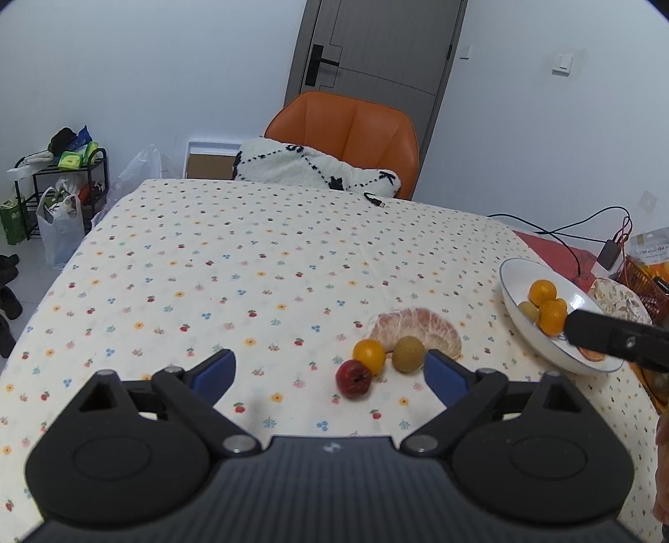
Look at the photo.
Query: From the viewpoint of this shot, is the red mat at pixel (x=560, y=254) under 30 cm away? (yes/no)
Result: No.
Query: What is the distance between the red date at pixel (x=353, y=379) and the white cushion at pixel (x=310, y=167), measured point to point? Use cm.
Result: Approximately 74.6 cm.
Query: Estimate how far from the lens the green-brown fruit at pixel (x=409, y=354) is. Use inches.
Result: Approximately 8.8 in.
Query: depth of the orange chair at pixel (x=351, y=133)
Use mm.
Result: Approximately 927 mm.
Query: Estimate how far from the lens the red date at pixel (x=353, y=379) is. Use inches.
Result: Approximately 7.7 in.
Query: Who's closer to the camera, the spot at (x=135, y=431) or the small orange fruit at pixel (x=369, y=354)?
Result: The spot at (x=135, y=431).
